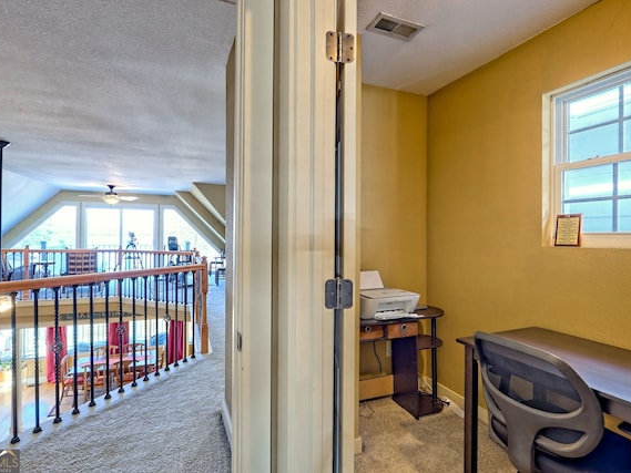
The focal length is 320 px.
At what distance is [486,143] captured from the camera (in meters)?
2.23

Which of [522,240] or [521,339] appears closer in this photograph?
[521,339]

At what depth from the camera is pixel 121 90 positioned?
8.40 ft

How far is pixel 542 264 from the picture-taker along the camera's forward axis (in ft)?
6.26

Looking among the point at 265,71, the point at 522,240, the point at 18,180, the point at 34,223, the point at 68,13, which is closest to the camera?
the point at 265,71

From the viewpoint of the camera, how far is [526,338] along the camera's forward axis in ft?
5.51

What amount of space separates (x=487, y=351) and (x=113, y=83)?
120 inches

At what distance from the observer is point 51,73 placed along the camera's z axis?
225 cm

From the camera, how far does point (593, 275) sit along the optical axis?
5.50ft

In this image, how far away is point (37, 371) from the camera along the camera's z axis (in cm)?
220

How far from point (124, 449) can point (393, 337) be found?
1.73m

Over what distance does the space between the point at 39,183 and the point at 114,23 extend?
7.35 m

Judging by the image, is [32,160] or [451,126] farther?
[32,160]

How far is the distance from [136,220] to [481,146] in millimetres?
9428

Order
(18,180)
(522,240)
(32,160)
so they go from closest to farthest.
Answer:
(522,240), (32,160), (18,180)

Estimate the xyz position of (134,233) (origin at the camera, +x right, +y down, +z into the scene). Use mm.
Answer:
(-5314, -97, 9090)

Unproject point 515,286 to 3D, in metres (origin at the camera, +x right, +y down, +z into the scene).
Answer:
(1.26, 0.32, 2.06)

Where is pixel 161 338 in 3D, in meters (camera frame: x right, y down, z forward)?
(-4.03, 2.66, 8.11)

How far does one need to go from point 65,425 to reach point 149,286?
17.6 feet

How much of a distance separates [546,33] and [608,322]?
5.34ft

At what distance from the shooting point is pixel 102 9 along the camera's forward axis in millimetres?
1589

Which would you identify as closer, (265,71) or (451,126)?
(265,71)

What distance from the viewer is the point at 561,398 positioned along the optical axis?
3.87ft
